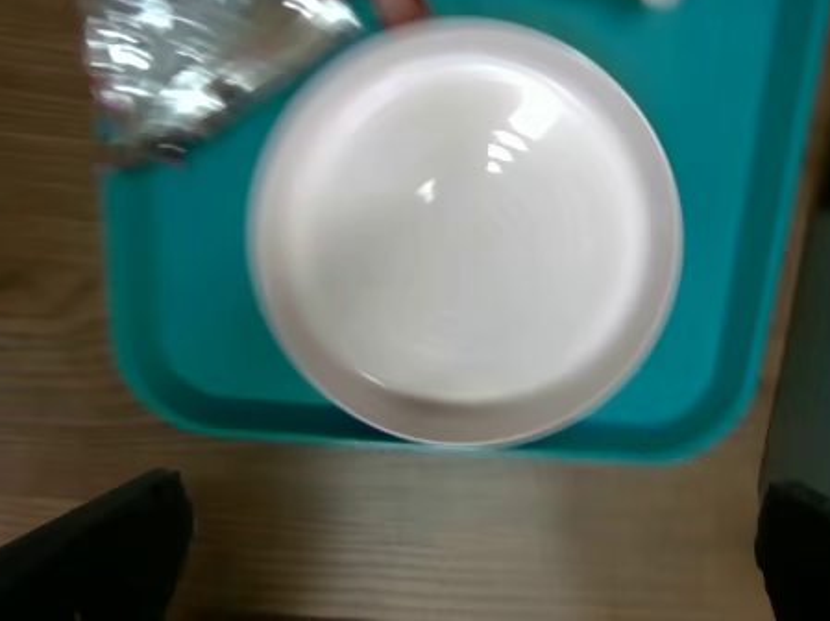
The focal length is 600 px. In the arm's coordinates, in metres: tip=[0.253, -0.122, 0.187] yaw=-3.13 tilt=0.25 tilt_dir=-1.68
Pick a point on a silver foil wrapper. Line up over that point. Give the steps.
Silver foil wrapper: at (211, 26)
Spot straight below the gripper: (460, 277)
Offset right in the image ≈ -0.100 m
Offset up in the image ≈ 0.105 m
Image right, in the arm's axes = (cos(yaw), sin(yaw)) = (cos(-3.13), sin(-3.13)) = (-1.000, -0.012)
Image up, in the arm's axes = (-sin(yaw), cos(yaw)) = (0.012, -1.000)
Move = offset right × image right + offset up × image up = -0.100 × (-1.000, -0.012) + 0.105 × (0.012, -1.000) = (0.101, -0.104) m
Goal = tip + move = (0.253, -0.122) + (0.101, -0.104) = (0.354, -0.226) m
Length of the move = √(0.101² + (-0.104)²) = 0.145 m
Lined up before moving (within 0.02 m)? 0.145 ≥ 0.02, so no
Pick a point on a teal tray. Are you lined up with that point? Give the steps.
Teal tray: at (714, 60)
Spot straight below the gripper: (460, 277)
Offset right in the image ≈ 0.112 m
Offset up in the image ≈ 0.100 m
Image right, in the arm's axes = (cos(yaw), sin(yaw)) = (cos(-3.13), sin(-3.13)) = (-1.000, -0.012)
Image up, in the arm's axes = (-sin(yaw), cos(yaw)) = (0.012, -1.000)
Move = offset right × image right + offset up × image up = 0.112 × (-1.000, -0.012) + 0.100 × (0.012, -1.000) = (-0.111, -0.101) m
Goal = tip + move = (0.253, -0.122) + (-0.111, -0.101) = (0.142, -0.223) m
Length of the move = √((-0.111)² + (-0.101)²) = 0.150 m
Lined up (within 0.02 m)? 0.150 ≥ 0.02, so no
